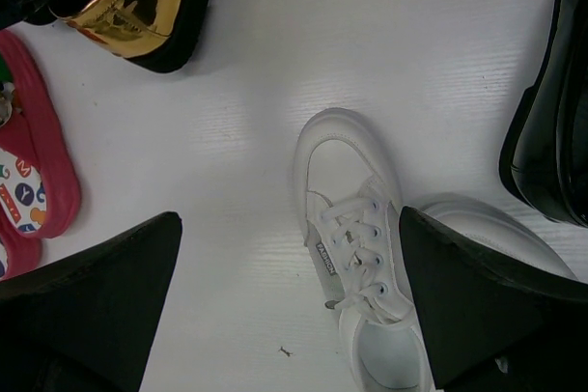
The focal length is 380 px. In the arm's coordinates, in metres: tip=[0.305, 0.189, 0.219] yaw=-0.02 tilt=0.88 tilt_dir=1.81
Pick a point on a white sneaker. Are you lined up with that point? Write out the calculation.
White sneaker: at (346, 185)
Where the gripper would land, going straight down: (352, 189)
Offset right in the image: about -0.005 m
Offset up in the image: about 0.002 m
Image right, in the arm's axes = (cos(yaw), sin(yaw)) = (cos(-0.02), sin(-0.02)) = (1.000, -0.020)
Image up, in the arm's axes = (-sin(yaw), cos(yaw)) = (0.020, 1.000)
Move = offset right * image right + offset up * image up = -0.005 * (1.000, -0.020) + 0.002 * (0.020, 1.000) = (-0.005, 0.002) m
New position = tip + move = (0.305, 0.189) + (-0.005, 0.002) = (0.300, 0.191) m
Distance to move = sqrt((-0.005)^2 + 0.002^2) = 0.005 m
Lined up (within 0.02 m)? 0.005 < 0.02, so yes
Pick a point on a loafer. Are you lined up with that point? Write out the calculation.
Loafer: at (554, 157)
Where the gripper would land, going straight down: (352, 189)
Offset right in the image: about 0.122 m
Offset up in the image: about 0.021 m
Image right, in the arm's axes = (cos(yaw), sin(yaw)) = (cos(-0.02), sin(-0.02)) = (1.000, -0.020)
Image up, in the arm's axes = (-sin(yaw), cos(yaw)) = (0.020, 1.000)
Move = offset right * image right + offset up * image up = 0.122 * (1.000, -0.020) + 0.021 * (0.020, 1.000) = (0.122, 0.019) m
New position = tip + move = (0.305, 0.189) + (0.122, 0.019) = (0.427, 0.208) m
Distance to move = sqrt(0.122^2 + 0.019^2) = 0.123 m
Lined up (within 0.02 m)? 0.123 >= 0.02, so no
